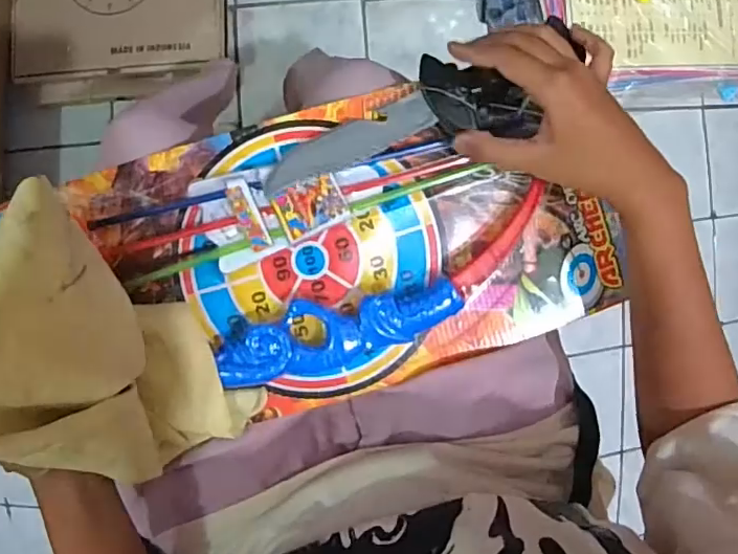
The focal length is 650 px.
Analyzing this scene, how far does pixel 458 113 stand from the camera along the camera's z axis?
0.391 metres

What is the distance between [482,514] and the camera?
1.033 ft

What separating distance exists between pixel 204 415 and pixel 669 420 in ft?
0.942

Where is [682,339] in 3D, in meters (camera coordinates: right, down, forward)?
(0.186, 0.043, 0.352)

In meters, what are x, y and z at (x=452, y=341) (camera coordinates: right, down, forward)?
(0.054, 0.042, 0.415)

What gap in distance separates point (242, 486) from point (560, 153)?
295mm

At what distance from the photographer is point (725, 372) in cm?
36.0

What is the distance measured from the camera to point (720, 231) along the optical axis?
104.2 centimetres

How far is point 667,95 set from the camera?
0.980 metres

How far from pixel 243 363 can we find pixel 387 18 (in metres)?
0.717

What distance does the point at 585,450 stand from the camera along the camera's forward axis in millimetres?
437

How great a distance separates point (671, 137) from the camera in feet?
3.277

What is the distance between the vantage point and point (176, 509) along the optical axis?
41.4 centimetres

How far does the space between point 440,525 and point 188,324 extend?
0.183 metres

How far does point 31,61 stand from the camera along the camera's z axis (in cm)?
78.3

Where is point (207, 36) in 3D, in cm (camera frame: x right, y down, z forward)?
(-22.7, -33.1, 83.3)
